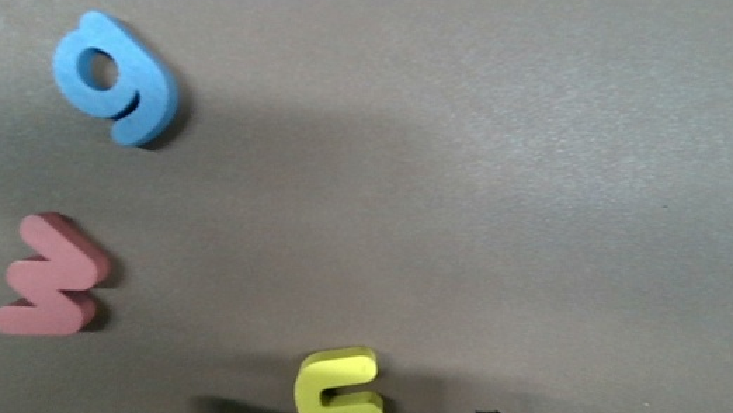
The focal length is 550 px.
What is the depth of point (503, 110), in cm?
14.9
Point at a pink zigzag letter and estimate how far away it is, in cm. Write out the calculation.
Pixel: (69, 266)
Edges: (39, 335), (71, 224)
Size in the image = √((71 - 39)² + (335 - 224)²) = 116 px
True size ≈ 3.2 cm
Distance = focal length · true size / size in the image = 550 · 3.2 / 116 = 15.2 cm
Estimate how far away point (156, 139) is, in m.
0.151
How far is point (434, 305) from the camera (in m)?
0.157
